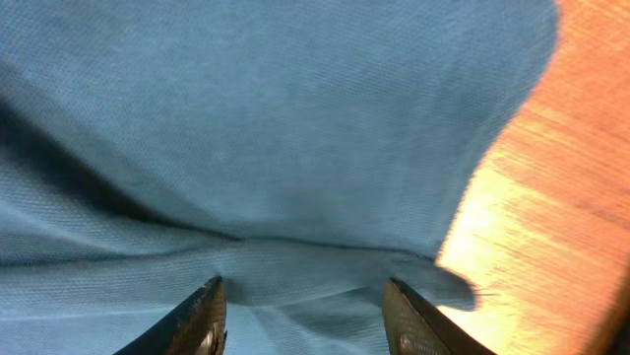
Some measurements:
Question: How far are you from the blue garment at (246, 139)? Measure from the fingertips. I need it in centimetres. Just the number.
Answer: 5.0

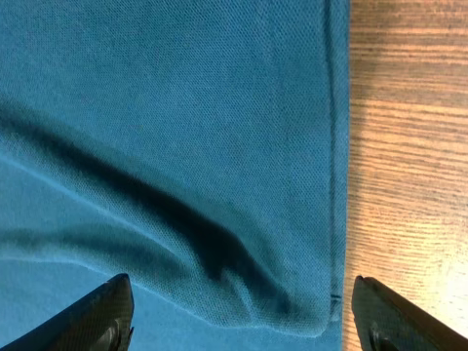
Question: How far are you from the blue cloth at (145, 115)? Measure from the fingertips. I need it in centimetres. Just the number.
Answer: 9.2

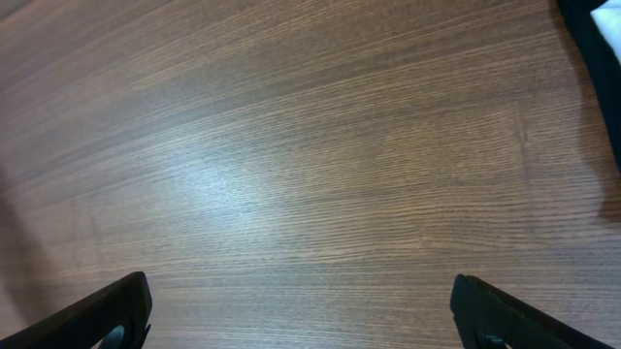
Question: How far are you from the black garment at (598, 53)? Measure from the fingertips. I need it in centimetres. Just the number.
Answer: 24.2

